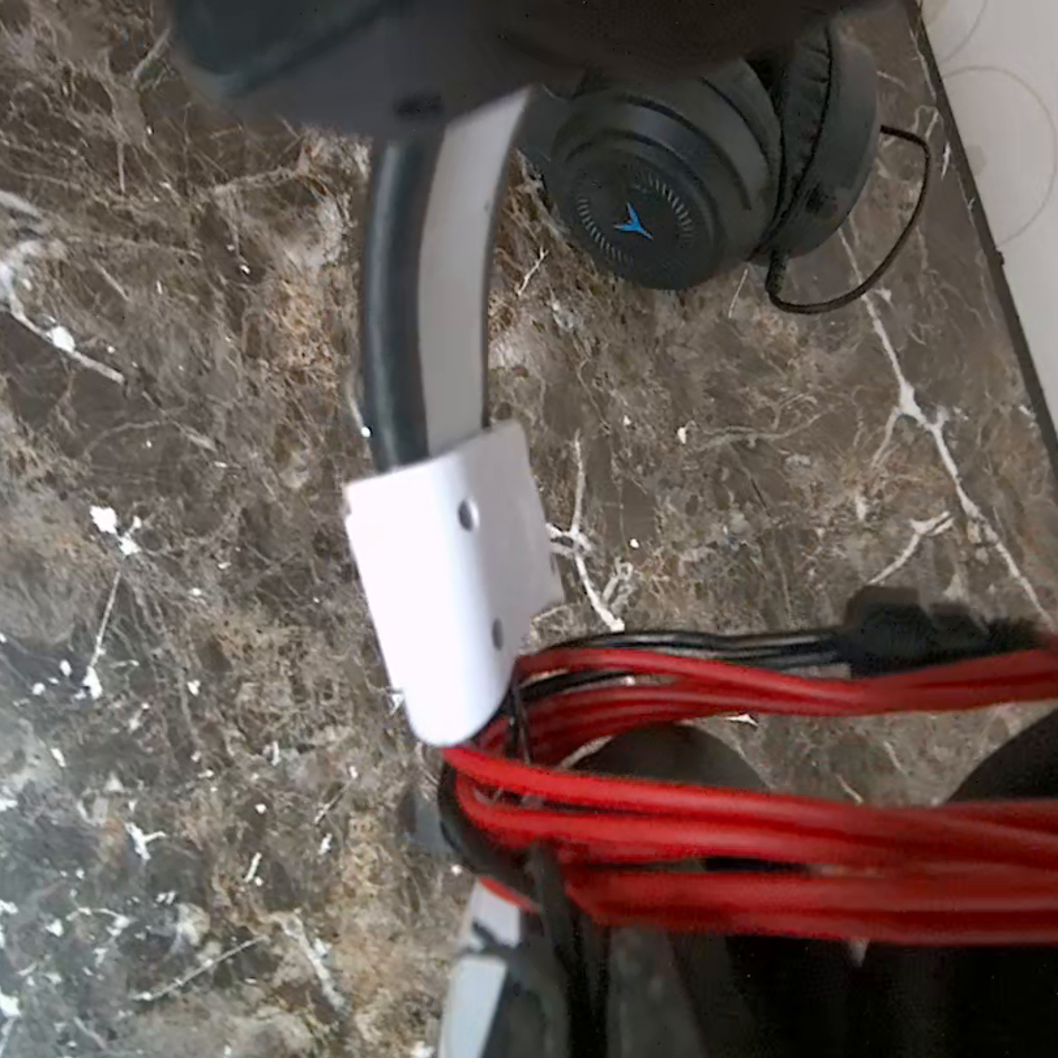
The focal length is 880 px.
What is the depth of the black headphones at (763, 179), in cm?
36.9
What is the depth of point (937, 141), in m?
0.517
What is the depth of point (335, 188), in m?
0.368
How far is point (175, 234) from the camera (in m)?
0.341
